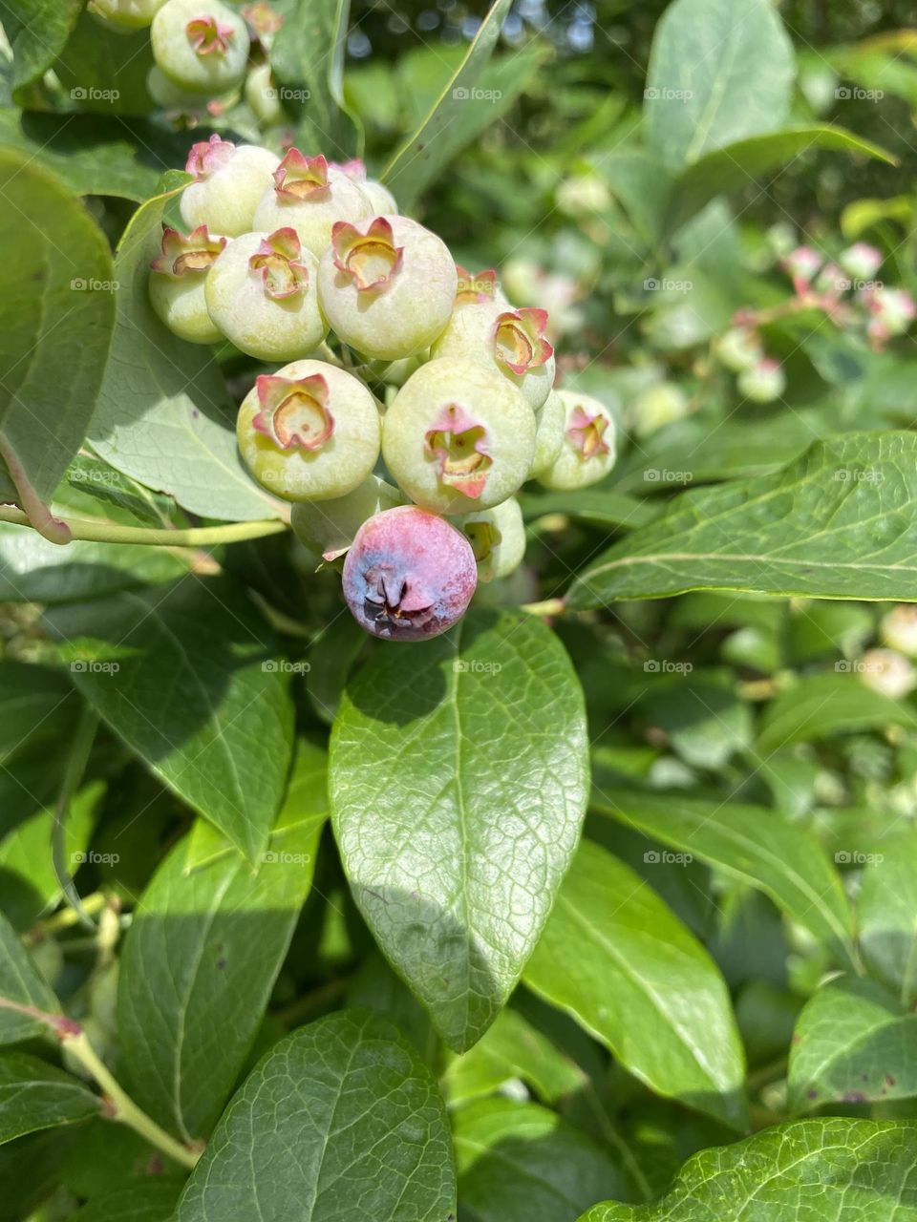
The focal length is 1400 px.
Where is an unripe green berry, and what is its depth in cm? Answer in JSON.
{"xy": [458, 437], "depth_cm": 12.7}
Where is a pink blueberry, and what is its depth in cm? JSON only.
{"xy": [409, 575], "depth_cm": 12.7}
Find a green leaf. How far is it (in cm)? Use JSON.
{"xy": [458, 808], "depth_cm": 14.2}
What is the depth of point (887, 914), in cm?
18.9
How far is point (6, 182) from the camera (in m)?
0.109
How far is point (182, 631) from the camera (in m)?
0.165
